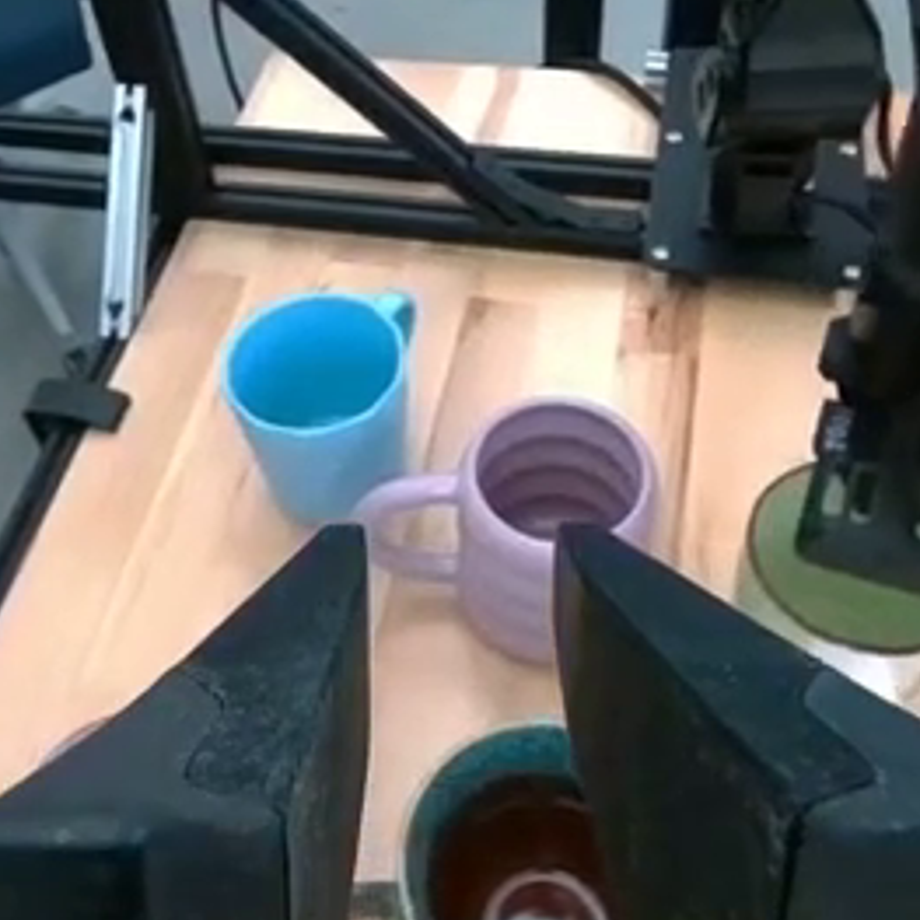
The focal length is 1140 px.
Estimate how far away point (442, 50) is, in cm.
207.3
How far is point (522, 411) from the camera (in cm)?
50.0
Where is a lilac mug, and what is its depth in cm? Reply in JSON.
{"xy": [557, 466], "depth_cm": 51.4}
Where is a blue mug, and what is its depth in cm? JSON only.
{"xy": [316, 351], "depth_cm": 58.3}
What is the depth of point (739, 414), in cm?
61.3
